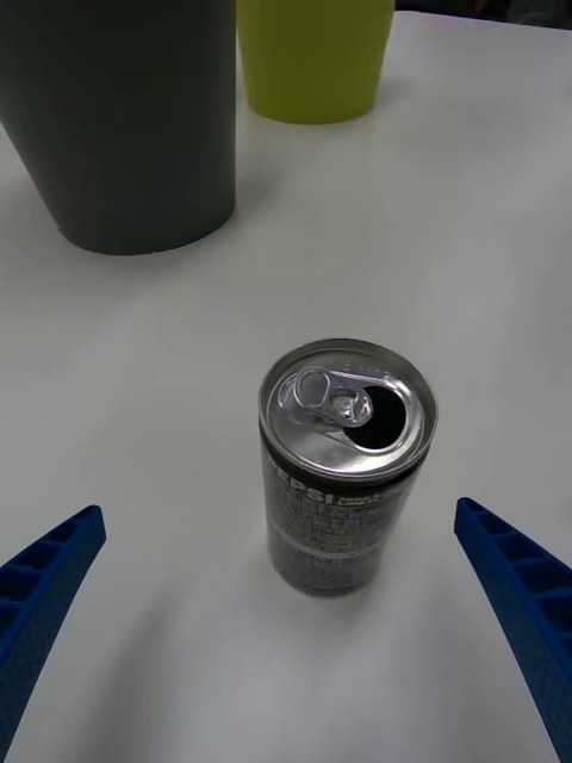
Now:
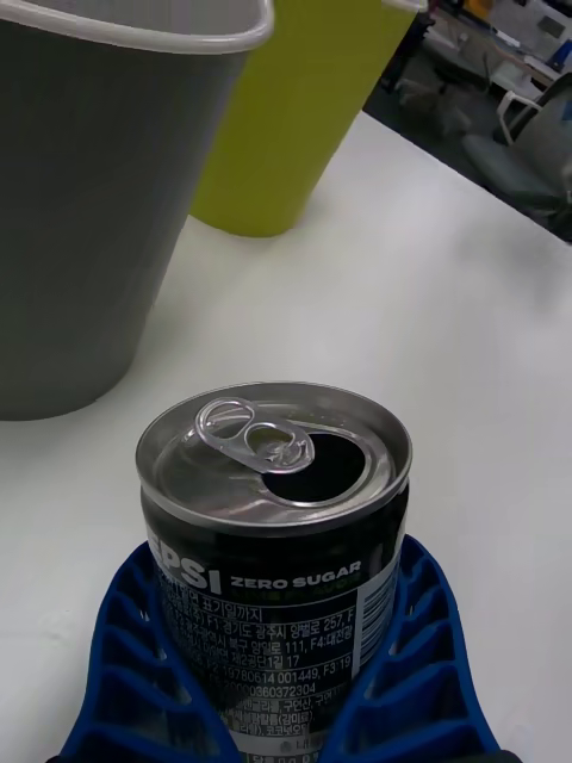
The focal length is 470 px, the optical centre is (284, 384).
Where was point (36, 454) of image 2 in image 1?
[159, 271]
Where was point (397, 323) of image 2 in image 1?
[488, 155]
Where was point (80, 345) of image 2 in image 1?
[169, 158]
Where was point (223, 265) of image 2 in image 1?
[303, 146]
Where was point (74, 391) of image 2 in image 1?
[179, 219]
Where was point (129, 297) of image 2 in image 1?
[196, 106]
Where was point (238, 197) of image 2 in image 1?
[305, 85]
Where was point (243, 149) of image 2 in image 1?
[296, 32]
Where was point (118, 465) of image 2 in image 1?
[222, 271]
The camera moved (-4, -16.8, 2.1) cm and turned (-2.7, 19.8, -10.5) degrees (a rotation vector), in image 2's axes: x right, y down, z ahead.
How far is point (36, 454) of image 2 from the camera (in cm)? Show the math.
In image 1: (159, 271)
Lens distortion: small
With the camera's turn undone = (159, 271) rotated by (2.7, -19.8, 10.5) degrees = (-12, 185)
Shift in y = 185 - 454 = -269 px
Pixels from centre = 185 - 384 = -199 px
Depth = (focal length * move down - pixels from centre * move ahead) / shift = (470 * (-16.8) - (-199) * 2.1) / (-269) = (-7896 - (-417.9)) / (-269) = -7478.1 / (-269) = 27.8 cm
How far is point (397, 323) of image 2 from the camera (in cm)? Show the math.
In image 1: (488, 155)
Lens distortion: small
With the camera's turn undone = (488, 155) rotated by (2.7, -19.8, 10.5) degrees = (353, 174)
Shift in y = 174 - 323 = -149 px
Pixels from centre = 174 - 384 = -210 px
Depth = (focal length * move down - pixels from centre * move ahead) / shift = (470 * (-16.8) - (-210) * 2.1) / (-149) = (-7896 - (-441)) / (-149) = -7455 / (-149) = 50.0 cm
